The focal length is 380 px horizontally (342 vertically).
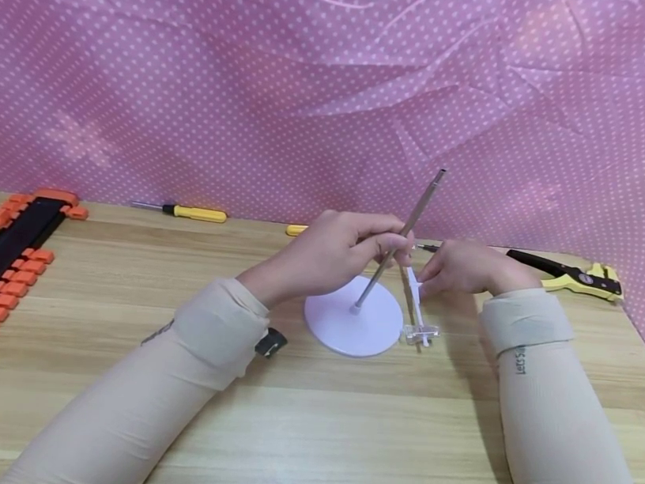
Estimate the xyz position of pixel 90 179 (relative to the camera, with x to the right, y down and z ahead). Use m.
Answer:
(-0.318, -0.095, 0.519)

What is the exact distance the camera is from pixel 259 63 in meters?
0.380

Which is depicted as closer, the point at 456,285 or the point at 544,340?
the point at 544,340

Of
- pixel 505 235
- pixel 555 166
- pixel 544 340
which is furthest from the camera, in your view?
pixel 505 235

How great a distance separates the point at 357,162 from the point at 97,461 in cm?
40.5

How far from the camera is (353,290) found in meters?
0.506

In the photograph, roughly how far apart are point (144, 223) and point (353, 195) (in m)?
0.300

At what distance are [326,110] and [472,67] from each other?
0.156 m

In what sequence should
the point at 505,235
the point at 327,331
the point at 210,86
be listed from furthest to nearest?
the point at 505,235
the point at 327,331
the point at 210,86

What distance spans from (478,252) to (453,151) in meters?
0.145

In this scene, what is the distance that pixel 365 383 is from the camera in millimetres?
427

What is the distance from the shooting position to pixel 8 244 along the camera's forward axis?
1.520 ft

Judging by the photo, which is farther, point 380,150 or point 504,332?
point 380,150

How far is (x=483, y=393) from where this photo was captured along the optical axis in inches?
17.62

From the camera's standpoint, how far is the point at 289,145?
1.556 ft

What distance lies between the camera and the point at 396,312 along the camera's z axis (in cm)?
49.5

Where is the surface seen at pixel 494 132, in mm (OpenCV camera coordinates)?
(206, -145, 455)

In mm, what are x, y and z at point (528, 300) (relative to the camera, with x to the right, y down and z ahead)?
(205, 64, 380)

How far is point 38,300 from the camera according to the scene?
433mm

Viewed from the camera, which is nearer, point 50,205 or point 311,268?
point 311,268

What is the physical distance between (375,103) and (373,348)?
12.16 inches

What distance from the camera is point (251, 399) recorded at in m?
0.397

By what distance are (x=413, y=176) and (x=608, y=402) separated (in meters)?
0.392
